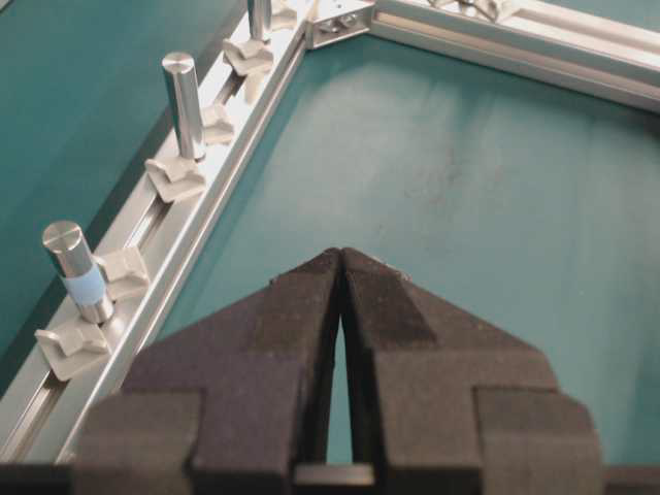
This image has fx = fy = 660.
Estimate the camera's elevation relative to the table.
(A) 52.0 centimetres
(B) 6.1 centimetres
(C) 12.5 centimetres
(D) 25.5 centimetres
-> D
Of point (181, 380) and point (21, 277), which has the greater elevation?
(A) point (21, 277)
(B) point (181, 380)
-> B
